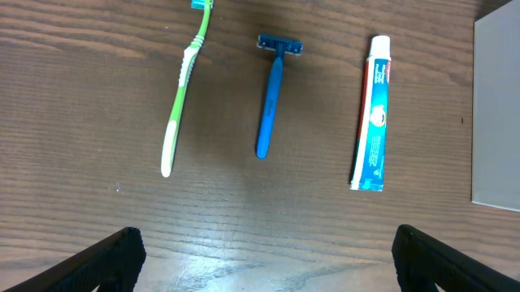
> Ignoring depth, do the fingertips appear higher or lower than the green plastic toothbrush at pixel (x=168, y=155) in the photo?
lower
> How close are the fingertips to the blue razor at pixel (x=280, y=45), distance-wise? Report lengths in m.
0.195 metres
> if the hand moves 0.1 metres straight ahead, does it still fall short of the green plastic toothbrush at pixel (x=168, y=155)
yes
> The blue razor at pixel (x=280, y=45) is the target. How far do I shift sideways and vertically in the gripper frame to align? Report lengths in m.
0.017 metres to the right, 0.050 metres up
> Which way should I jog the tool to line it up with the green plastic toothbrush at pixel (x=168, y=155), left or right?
left
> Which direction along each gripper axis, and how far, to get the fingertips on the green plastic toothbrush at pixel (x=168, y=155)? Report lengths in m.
0.081 metres to the left, 0.035 metres down, 0.131 metres forward
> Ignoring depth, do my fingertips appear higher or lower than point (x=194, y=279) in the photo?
higher
